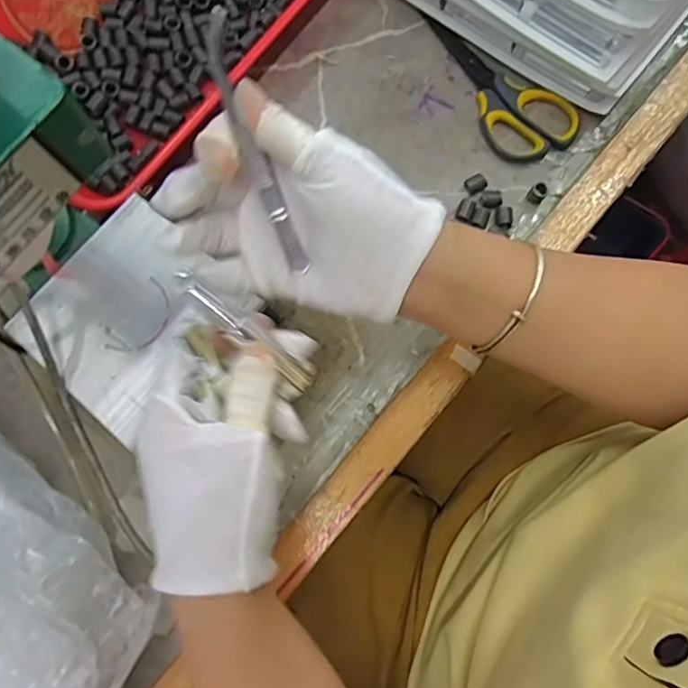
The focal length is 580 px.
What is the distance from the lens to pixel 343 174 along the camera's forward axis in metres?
0.253

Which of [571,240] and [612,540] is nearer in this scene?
[612,540]

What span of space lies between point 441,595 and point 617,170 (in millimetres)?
322

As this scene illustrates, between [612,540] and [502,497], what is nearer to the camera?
[612,540]

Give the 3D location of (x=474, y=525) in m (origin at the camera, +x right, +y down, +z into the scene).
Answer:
(0.096, 0.133, 0.428)

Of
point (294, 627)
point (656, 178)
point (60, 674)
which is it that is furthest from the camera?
point (656, 178)

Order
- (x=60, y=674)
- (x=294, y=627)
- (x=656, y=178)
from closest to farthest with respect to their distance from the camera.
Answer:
(x=60, y=674) → (x=294, y=627) → (x=656, y=178)

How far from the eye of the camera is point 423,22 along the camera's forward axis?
0.455 metres

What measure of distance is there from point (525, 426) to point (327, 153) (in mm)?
283

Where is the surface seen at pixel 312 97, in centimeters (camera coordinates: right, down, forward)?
(-2.4, -19.4, 45.3)

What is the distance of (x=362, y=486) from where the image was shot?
36.4 centimetres

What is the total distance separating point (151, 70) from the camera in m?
0.437

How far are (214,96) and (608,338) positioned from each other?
33.6cm

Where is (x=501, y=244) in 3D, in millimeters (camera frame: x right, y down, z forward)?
(81, -51, 298)

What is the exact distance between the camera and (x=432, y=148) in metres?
0.435

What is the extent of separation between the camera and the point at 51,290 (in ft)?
1.269

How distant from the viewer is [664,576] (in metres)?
0.225

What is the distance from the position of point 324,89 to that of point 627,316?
11.22 inches

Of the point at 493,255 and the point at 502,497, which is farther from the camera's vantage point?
the point at 502,497

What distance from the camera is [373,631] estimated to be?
423 mm

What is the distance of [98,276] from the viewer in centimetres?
37.9

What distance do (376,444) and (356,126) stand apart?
0.789 ft

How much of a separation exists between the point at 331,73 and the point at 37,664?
0.419m
